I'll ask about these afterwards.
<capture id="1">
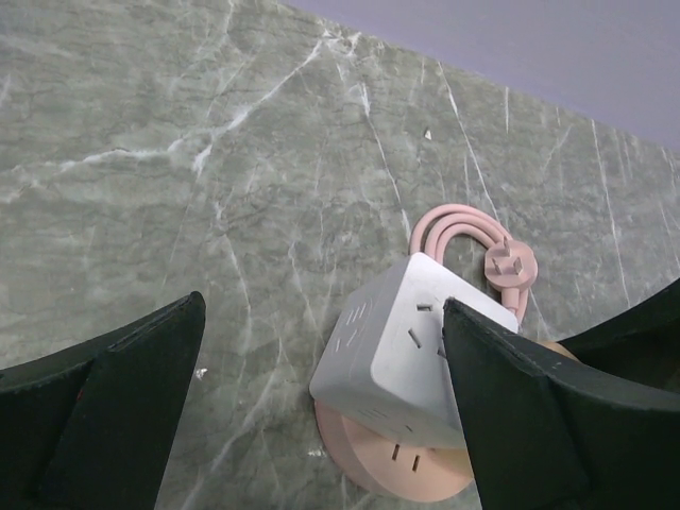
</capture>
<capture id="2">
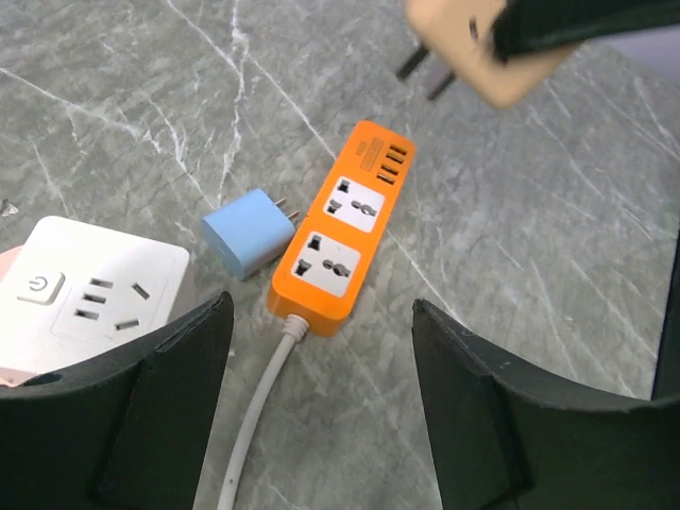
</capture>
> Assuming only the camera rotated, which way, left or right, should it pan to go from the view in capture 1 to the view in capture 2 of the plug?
Right
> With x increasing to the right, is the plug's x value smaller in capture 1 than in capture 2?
No
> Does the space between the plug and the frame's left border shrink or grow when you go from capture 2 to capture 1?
Grow
